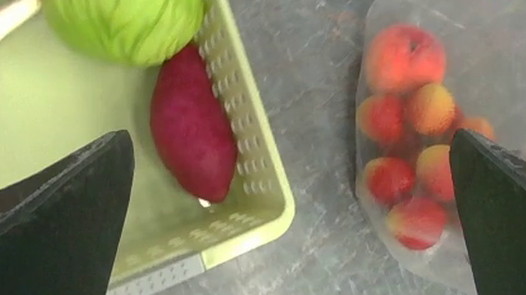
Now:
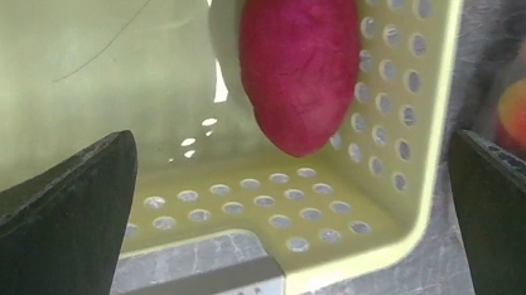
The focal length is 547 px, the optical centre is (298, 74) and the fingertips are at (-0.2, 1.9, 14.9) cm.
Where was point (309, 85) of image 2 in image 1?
[193, 146]
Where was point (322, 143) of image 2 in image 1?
[225, 185]
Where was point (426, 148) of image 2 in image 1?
[269, 154]
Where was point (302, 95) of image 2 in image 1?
[191, 153]
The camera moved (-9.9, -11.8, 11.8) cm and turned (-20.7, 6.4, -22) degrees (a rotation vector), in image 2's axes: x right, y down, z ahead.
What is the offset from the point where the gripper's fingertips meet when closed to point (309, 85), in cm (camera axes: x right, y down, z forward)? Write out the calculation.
Match in image 1: (193, 146)
Lens distortion: small
With the camera's turn undone = (193, 146) rotated by (20.7, -6.4, 22) degrees = (143, -111)
Parallax in y = -111 − 85 = -196 px
Pixels from centre = -111 − 74 = -185 px
Depth = (focal length × move down − pixels from centre × move ahead) / parallax = (547 × (-11.8) − (-185) × 11.8) / (-196) = (-6454.6 − (-2183)) / (-196) = -4271.6 / (-196) = 21.8 cm
Right of the camera = (x − centre x) × depth / focal length = (309 − 298) × 21.8 / 547 = 0.4 cm
Down from the camera = (y − centre y) × depth / focal length = (85 − 74) × 21.8 / 547 = 0.4 cm
From the fingertips = (right, down, depth) − fingertips = (0.4, 0.4, 21.8) − (-0.2, 1.9, 14.9) = (0.6, -1.5, 6.9) cm
Would closing now pinch that exact spot? no
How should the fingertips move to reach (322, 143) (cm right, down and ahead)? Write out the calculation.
Match in image 1: (225, 185)
Lens distortion: small
With the camera's turn undone = (225, 185) rotated by (20.7, -6.4, 22) degrees = (163, -59)
Parallax in y = -59 − 143 = -202 px
Pixels from centre = -59 − 74 = -133 px
Depth = (focal length × move down − pixels from centre × move ahead) / parallax = (547 × (-11.8) − (-133) × 11.8) / (-202) = (-6454.6 − (-1569.4)) / (-202) = -4885.2 / (-202) = 24.2 cm
Right of the camera = (x − centre x) × depth / focal length = (322 − 298) × 24.2 / 547 = 1.1 cm
Down from the camera = (y − centre y) × depth / focal length = (143 − 74) × 24.2 / 547 = 3.1 cm
From the fingertips = (right, down, depth) − fingertips = (1.1, 3.1, 24.2) − (-0.2, 1.9, 14.9) = (1.3, 1.2, 9.3) cm
Would closing now pinch that exact spot? no
